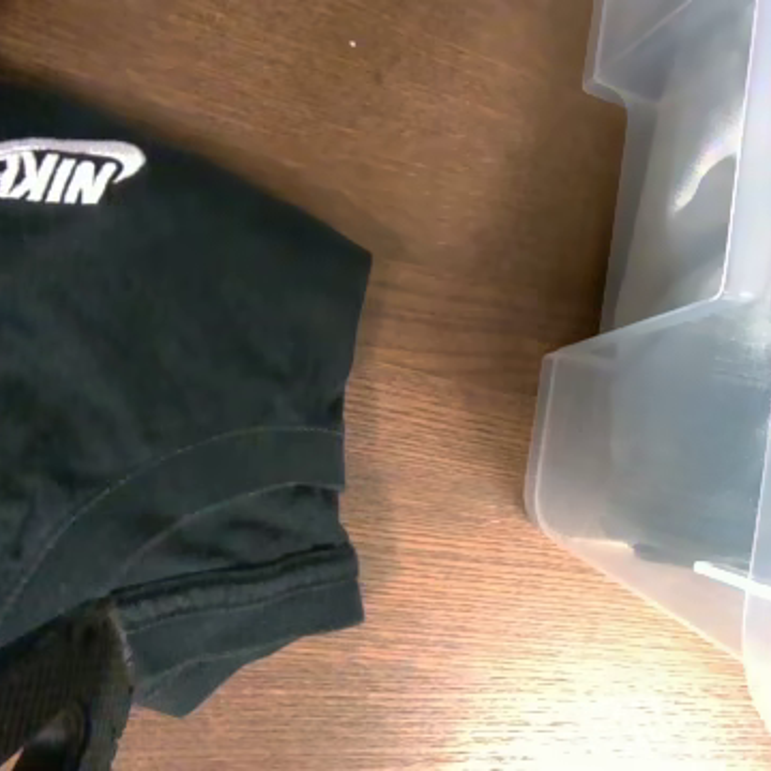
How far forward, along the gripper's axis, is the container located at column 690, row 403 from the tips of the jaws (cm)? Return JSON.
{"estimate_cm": 9}
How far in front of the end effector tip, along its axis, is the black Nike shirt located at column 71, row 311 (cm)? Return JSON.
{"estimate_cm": 10}
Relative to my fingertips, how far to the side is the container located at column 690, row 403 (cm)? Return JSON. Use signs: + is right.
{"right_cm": 6}
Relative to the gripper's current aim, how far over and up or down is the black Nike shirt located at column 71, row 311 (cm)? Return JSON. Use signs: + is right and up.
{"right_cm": -10, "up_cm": 1}
